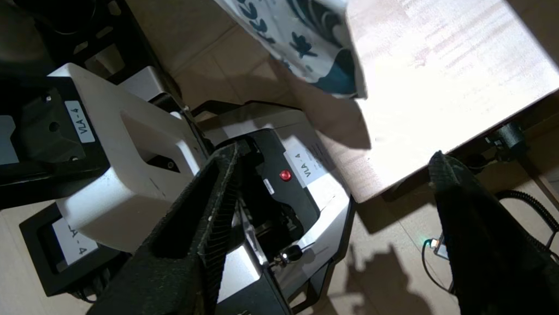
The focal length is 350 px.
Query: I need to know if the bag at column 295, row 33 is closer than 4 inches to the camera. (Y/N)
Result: N
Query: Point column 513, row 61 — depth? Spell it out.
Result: twelve inches
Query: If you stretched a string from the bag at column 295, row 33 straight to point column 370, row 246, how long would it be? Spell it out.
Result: thirty-seven inches
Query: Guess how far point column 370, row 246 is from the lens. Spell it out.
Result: forty inches
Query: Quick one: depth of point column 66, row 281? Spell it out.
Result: twenty inches
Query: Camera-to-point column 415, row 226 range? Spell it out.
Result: thirty-nine inches
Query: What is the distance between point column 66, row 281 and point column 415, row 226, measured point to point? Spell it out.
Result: thirty-three inches
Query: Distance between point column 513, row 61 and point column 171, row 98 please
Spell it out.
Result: eighteen inches
